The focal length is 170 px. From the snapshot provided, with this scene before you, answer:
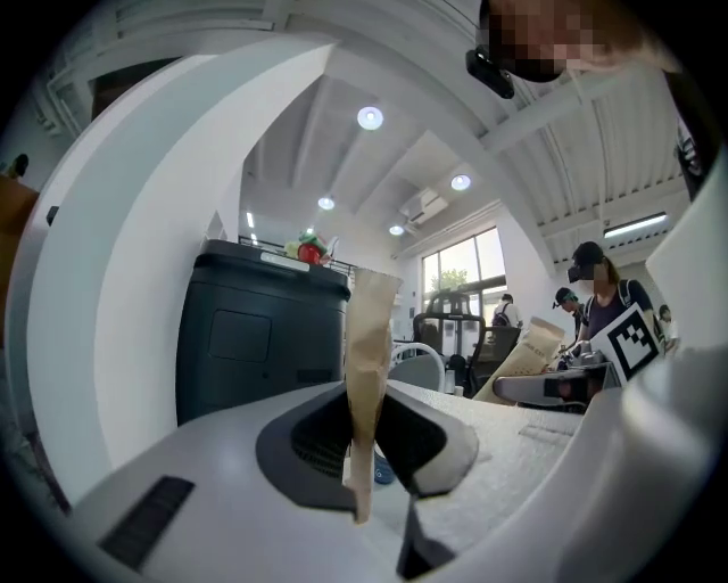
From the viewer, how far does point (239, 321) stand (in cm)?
38.2

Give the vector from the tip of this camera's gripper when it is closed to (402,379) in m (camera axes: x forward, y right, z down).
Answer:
(0.533, 0.150, 0.301)

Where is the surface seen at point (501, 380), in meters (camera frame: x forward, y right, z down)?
(0.155, 0.161, 0.103)

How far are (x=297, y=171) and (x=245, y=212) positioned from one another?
2184 millimetres

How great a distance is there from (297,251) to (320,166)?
5477 mm

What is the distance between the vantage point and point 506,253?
381.7cm

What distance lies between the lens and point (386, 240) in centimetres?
669.3

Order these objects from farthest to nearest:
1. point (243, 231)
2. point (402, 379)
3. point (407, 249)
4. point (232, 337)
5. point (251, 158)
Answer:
point (407, 249), point (243, 231), point (251, 158), point (402, 379), point (232, 337)

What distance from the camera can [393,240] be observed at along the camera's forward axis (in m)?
6.802

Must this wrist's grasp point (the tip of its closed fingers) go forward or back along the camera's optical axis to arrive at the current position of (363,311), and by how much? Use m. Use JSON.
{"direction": "back", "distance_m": 0.028}

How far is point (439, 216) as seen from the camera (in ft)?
17.257

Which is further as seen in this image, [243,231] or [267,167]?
[243,231]

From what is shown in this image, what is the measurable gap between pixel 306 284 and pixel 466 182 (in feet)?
18.010

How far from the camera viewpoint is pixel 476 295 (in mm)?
4707

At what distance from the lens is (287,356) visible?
0.433 m

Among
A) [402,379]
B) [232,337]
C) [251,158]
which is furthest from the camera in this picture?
[251,158]

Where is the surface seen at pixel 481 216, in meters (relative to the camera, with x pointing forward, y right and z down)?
(4.291, 3.543, -2.259)

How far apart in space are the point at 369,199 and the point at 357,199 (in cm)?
41.6

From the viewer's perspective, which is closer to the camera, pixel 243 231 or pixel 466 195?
pixel 466 195

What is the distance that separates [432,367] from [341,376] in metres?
0.372

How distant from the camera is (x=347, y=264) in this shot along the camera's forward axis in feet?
20.592

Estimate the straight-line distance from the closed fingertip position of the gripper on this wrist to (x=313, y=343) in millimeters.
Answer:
420

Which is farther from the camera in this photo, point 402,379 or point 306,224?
point 306,224

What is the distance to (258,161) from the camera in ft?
12.866

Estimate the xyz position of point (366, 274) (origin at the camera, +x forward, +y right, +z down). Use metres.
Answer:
(0.083, 0.002, -0.009)

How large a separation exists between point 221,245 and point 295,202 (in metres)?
5.941

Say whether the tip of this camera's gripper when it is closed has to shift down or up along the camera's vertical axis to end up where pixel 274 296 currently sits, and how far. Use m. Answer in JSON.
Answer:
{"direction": "up", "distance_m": 0.042}
